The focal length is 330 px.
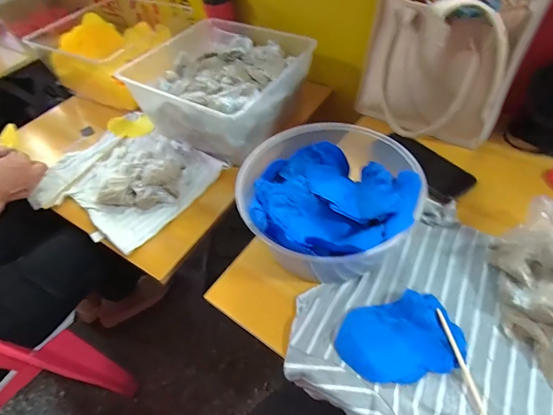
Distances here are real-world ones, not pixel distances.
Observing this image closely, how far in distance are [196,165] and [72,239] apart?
272 millimetres

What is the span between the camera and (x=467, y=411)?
32.7cm

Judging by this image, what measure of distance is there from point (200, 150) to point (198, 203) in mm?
130

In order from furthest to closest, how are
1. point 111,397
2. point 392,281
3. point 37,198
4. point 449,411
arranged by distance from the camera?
point 111,397, point 37,198, point 392,281, point 449,411

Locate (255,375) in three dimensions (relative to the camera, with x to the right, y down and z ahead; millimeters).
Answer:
(-55, 441, 862)

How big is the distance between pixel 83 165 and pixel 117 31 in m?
0.49

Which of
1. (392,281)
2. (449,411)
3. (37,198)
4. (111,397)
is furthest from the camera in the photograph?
(111,397)

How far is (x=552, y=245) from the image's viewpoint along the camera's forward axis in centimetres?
36.6

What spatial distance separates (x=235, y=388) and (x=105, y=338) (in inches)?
17.54

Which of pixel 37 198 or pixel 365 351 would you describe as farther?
pixel 37 198

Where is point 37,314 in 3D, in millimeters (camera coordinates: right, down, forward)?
(-423, 189, 583)

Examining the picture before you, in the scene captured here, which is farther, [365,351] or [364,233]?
[364,233]

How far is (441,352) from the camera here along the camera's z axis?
1.175 feet

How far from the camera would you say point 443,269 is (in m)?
0.43

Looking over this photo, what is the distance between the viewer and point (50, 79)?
117.2 centimetres

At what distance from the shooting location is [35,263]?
1.971ft

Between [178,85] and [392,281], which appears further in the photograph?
[178,85]

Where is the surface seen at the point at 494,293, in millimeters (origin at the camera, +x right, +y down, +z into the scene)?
(267, 105, 402)

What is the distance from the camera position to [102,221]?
1.947 feet

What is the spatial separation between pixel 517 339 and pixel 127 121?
829 mm

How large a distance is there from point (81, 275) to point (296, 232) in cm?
44.1

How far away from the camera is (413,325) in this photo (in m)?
0.38

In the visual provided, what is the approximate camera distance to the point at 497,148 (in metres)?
0.58
